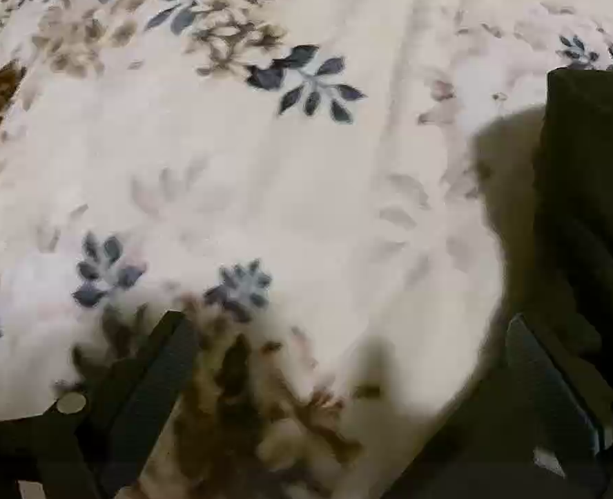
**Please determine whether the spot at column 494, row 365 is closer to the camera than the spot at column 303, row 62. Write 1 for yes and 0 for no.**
1

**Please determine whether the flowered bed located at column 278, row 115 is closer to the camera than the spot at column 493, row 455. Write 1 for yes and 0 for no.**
0

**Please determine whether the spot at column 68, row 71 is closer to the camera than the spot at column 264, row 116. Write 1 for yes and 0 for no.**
0

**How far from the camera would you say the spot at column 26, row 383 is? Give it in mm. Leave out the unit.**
203

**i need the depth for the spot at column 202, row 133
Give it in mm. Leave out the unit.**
243

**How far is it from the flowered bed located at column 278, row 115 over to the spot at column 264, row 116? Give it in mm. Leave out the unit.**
8

